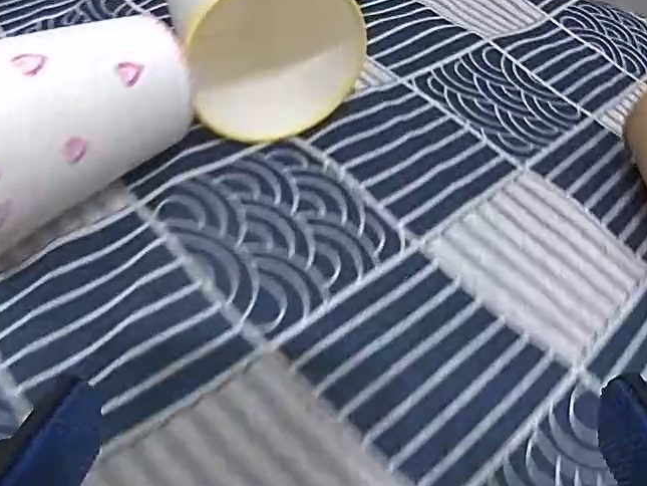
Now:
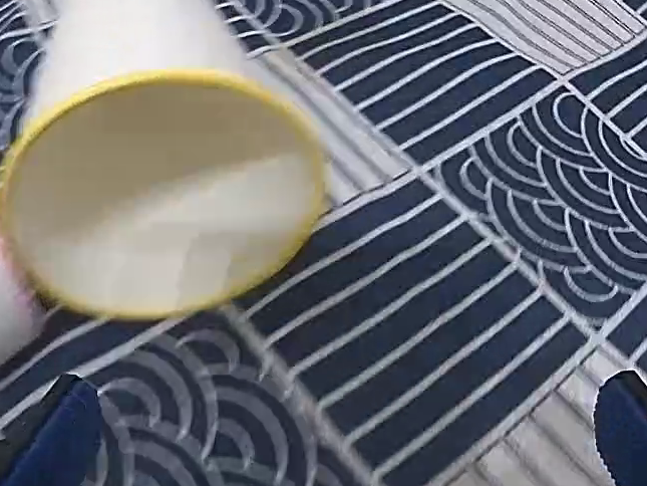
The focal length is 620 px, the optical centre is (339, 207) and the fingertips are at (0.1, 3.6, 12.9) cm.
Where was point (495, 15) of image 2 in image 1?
[439, 3]
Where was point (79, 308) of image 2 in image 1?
[212, 127]
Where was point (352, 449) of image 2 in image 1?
[384, 209]
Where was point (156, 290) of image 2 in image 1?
[258, 122]
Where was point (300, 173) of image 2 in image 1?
[353, 54]
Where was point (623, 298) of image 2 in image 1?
[537, 150]
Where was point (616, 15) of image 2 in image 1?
[523, 8]
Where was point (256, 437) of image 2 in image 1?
[326, 199]
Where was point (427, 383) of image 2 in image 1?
[423, 179]
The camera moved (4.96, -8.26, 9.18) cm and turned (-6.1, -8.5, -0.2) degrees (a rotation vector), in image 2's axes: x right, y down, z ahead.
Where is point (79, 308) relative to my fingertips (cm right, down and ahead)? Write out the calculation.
In image 1: (212, 127)
Lens distortion: noticeable, but triangulation still works here
With the camera's turn undone = (212, 127) rotated by (6.1, 8.5, 0.2) degrees = (305, 61)
Disparity in y = 61 - 308 = -247 px
Pixels from centre = 61 - 207 = -146 px
Depth = (focal length * move down - pixels from centre * move ahead) / disparity = (620 * (-8.26) - (-146) * 9.18) / (-247) = (-5121.2 - (-1340.28)) / (-247) = -3780.92 / (-247) = 15.3 cm
Right of the camera ≈ -6.9 cm
Down from the camera ≈ 2.7 cm
Offset = (right, down, depth) - fingertips = (-6.9, 2.7, 15.3) - (0.1, 3.6, 12.9) = (-7.0, -0.9, 2.4) cm
Would the fingertips close on that exact spot? no
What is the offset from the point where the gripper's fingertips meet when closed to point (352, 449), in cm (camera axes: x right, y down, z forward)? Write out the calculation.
In image 1: (384, 209)
Lens distortion: noticeable, but triangulation still works here
With the camera's turn undone = (384, 209) rotated by (6.1, 8.5, 0.2) degrees = (479, 142)
Disparity in y = 142 - 449 = -307 px
Pixels from centre = 142 - 207 = -65 px
Depth = (focal length * move down - pixels from centre * move ahead) / disparity = (620 * (-8.26) - (-65) * 9.18) / (-307) = (-5121.2 - (-596.7)) / (-307) = -4524.5 / (-307) = 14.7 cm
Right of the camera ≈ 0.3 cm
Down from the camera ≈ 6.1 cm
Offset = (right, down, depth) - fingertips = (0.3, 6.1, 14.7) - (0.1, 3.6, 12.9) = (0.2, 2.5, 1.8) cm
Would the fingertips close on that exact spot? no
